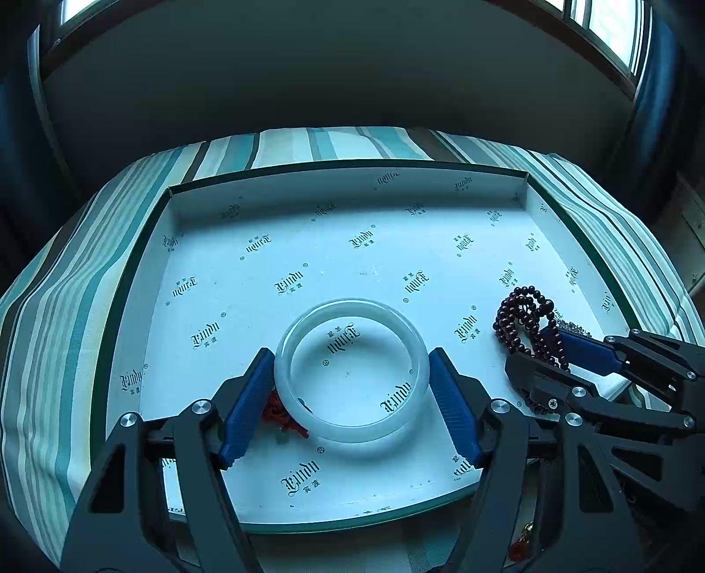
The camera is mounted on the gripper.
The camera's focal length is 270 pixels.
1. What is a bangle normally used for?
Wearing on the wrist
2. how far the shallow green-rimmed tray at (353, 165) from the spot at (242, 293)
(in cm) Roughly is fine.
12
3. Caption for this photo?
Gripper holding a pale bangle
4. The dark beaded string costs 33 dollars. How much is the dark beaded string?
The dark beaded string costs 33 dollars.
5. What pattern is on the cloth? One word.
Stripes
